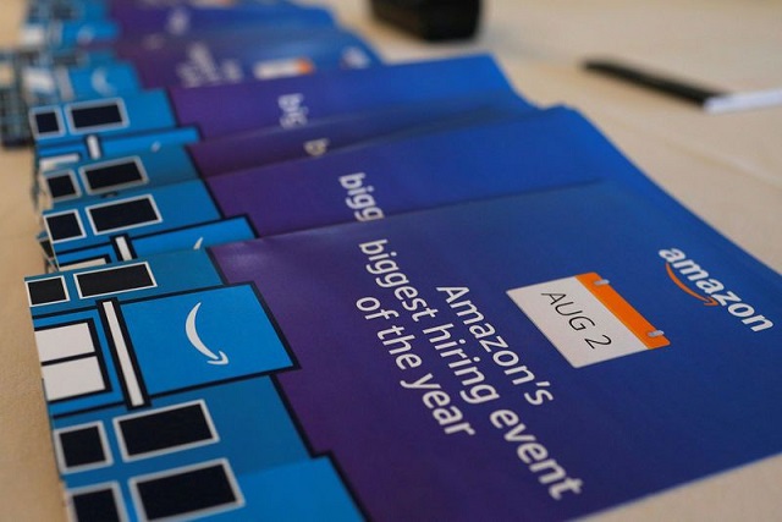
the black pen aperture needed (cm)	0.9
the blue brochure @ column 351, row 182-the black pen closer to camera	blue brochure
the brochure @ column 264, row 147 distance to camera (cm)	49.4
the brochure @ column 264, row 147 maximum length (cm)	19.2
